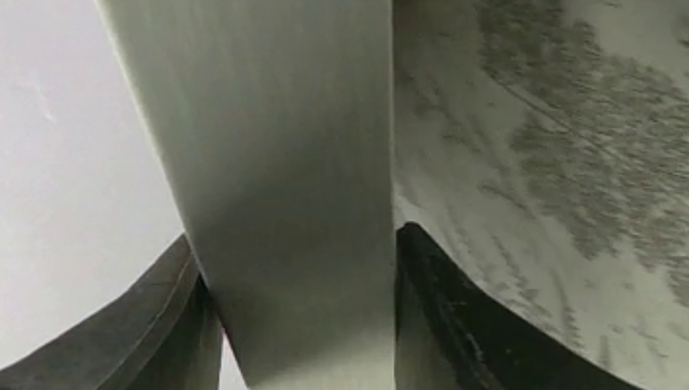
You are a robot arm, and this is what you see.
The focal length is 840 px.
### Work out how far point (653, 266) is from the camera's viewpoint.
23.3 centimeters

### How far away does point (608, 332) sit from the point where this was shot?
27.6 centimeters

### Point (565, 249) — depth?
27.5 centimeters

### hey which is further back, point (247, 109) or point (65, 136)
point (65, 136)

